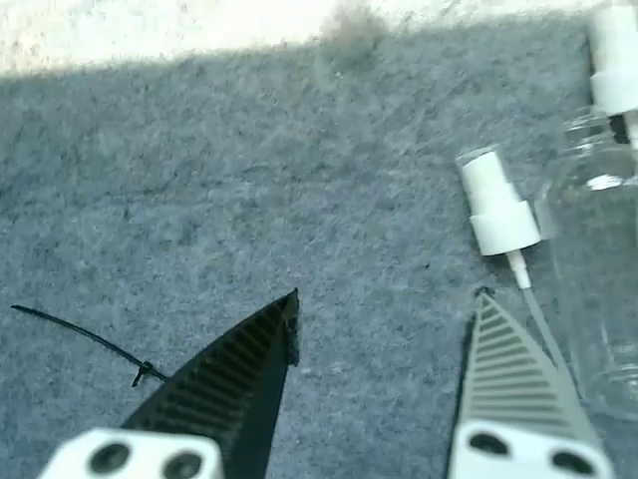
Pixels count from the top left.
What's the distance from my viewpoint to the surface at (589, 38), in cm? 16.6 cm.
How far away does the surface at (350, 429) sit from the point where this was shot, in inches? 8.2 in.
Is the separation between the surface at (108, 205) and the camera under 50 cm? Yes.
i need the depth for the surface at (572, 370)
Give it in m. 0.189 m.
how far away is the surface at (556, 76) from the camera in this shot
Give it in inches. 6.9 in.
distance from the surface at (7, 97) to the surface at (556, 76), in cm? 24.6 cm.
